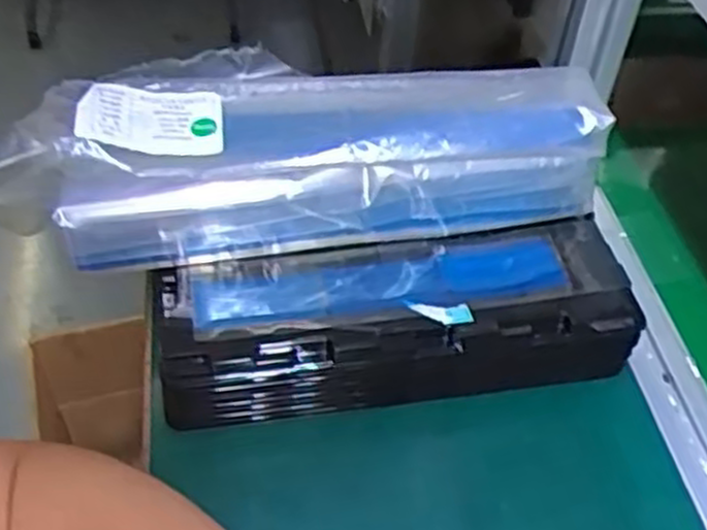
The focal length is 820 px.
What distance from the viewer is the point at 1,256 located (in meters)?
1.365

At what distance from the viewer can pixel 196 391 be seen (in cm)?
44.7

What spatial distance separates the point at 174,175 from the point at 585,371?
0.880ft

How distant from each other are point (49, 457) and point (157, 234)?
12.7 centimetres

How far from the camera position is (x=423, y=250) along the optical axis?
0.510 meters

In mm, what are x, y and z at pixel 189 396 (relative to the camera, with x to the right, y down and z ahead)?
(-89, 71, 451)

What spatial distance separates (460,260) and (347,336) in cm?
11.0

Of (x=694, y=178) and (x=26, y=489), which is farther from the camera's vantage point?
(x=694, y=178)

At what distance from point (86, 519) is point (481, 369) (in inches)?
8.79

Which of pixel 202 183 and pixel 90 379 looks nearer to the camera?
pixel 202 183

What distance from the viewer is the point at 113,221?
0.445 meters

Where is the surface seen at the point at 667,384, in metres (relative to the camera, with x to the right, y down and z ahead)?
(0.198, 0.075, 0.518)

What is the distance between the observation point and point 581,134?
46.4 cm

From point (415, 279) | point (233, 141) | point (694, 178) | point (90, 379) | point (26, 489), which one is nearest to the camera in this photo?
point (26, 489)

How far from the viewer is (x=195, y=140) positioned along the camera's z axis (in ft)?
1.500

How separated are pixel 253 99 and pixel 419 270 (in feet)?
0.484

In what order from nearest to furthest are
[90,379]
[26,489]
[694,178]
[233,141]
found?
[26,489] → [233,141] → [694,178] → [90,379]

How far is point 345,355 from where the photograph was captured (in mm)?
452

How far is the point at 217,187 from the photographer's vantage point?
45.2 cm

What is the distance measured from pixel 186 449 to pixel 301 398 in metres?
0.072

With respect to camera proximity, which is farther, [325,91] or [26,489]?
[325,91]

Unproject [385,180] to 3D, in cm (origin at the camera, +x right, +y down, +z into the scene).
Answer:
(1.8, -4.8, 47.1)

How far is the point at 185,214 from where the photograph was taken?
17.95 inches
